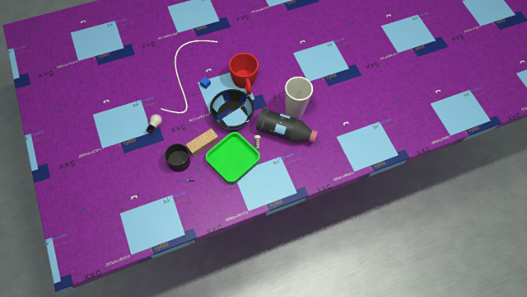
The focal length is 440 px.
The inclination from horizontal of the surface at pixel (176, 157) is 1°.
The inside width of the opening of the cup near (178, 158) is 5.3 centimetres.
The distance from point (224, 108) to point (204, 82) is 8.7 centimetres.
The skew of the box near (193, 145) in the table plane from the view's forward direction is 48°.
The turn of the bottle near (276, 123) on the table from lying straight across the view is 19°.
